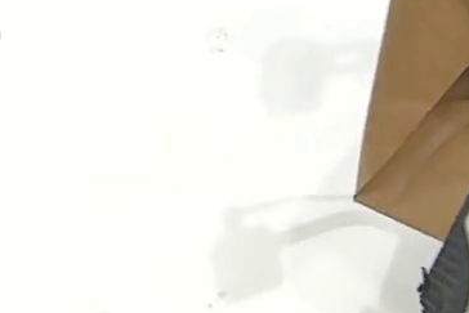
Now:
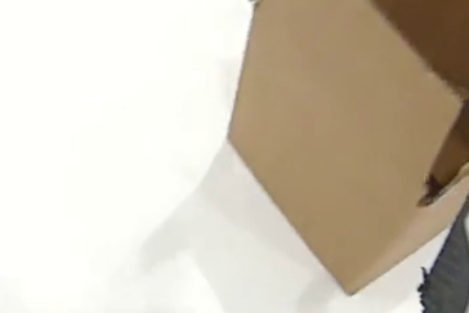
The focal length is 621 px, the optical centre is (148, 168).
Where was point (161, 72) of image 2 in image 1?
[114, 72]
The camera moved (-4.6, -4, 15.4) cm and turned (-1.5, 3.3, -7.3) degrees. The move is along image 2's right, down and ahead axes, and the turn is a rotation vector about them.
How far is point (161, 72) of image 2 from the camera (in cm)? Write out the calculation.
In image 1: (114, 72)
Lens distortion: small
Corrected for the turn = (114, 72) rotated by (1.5, -3.3, 7.3) degrees = (91, 49)
Disparity in x = 91 − 161 = -70 px
Pixels from centre = 91 − 148 = -57 px
Depth = (focal length × move right − pixels from centre × move ahead) / disparity = (621 × (-4.6) − (-57) × 15.4) / (-70) = (-2856.6 − (-877.8)) / (-70) = -1978.8 / (-70) = 28.3 cm
